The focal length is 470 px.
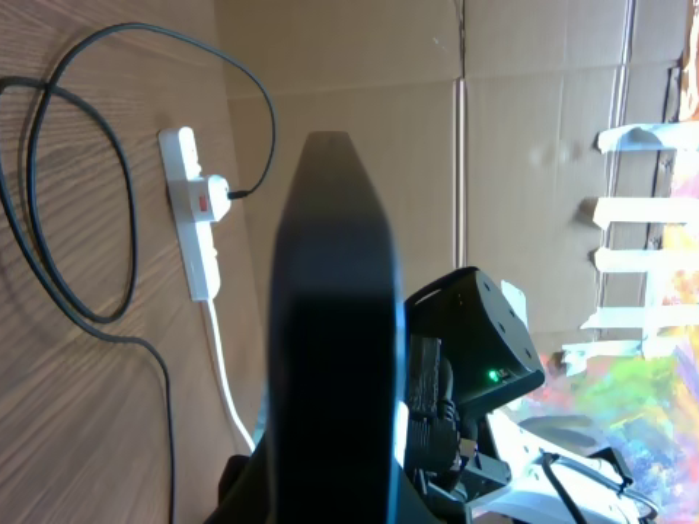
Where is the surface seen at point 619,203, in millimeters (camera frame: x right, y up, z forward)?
(552, 121, 985)

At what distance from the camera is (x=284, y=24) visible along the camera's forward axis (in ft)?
2.770

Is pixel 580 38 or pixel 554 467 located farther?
pixel 580 38

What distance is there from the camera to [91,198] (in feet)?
1.167

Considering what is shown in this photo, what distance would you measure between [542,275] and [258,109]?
682 mm

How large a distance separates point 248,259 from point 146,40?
477 mm

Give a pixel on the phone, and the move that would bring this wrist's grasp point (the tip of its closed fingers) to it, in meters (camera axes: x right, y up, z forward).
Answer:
[331, 319], offset (0.003, 0.027, -0.041)

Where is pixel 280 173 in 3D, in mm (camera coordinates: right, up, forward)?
(-136, 173, 926)

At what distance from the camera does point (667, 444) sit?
1.201 m

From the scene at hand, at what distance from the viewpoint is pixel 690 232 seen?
40.02 inches

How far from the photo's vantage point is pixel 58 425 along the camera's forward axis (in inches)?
11.54

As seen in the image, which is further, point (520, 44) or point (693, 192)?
point (693, 192)

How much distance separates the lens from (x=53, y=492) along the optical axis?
28.1cm

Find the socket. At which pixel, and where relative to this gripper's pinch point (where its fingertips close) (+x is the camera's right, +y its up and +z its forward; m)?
(197,233), offset (-0.174, 0.067, 0.454)

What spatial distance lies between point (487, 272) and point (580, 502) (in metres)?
0.700

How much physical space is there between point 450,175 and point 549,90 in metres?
0.237

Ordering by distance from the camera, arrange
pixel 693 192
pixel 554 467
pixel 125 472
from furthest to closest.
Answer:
pixel 693 192
pixel 125 472
pixel 554 467

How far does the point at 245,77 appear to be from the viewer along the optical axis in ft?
2.848

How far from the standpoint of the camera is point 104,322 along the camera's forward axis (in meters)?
0.355
